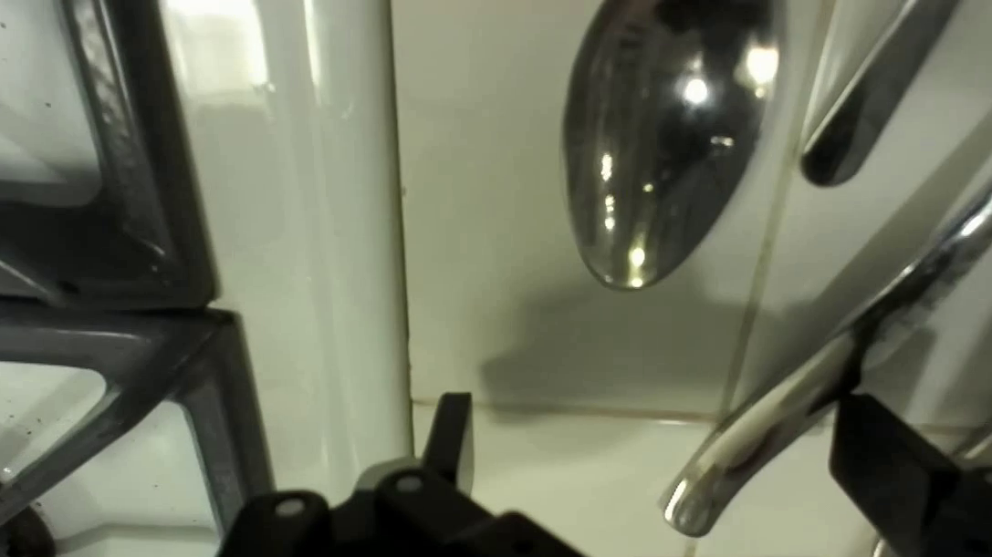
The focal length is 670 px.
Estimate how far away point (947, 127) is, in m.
0.13
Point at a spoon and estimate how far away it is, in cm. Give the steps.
Location: (672, 138)
Edges: (563, 120), (752, 154)
Size in pixels = √((752 - 563)² + (154 - 120)²) = 192 px
True size ≈ 3.4 cm
Depth = focal length · true size / size in pixels = 670 · 3.4 / 192 = 11.9 cm
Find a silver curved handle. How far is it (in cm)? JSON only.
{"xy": [763, 429], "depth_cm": 15.8}
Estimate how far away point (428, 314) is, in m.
0.16
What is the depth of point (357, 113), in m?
0.14
